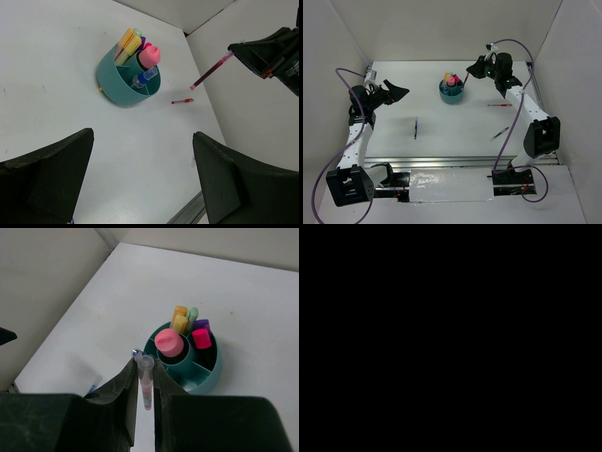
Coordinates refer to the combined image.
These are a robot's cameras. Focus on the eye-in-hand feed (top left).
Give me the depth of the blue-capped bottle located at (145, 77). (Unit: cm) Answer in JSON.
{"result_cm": 38.1}

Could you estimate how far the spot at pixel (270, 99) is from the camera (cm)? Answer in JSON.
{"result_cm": 77.0}

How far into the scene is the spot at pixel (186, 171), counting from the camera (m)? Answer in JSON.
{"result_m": 0.594}

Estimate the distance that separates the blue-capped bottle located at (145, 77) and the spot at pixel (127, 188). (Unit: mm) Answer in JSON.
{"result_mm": 254}

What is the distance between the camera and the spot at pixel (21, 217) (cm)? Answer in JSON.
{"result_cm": 7.3}

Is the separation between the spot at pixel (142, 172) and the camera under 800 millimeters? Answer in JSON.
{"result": true}

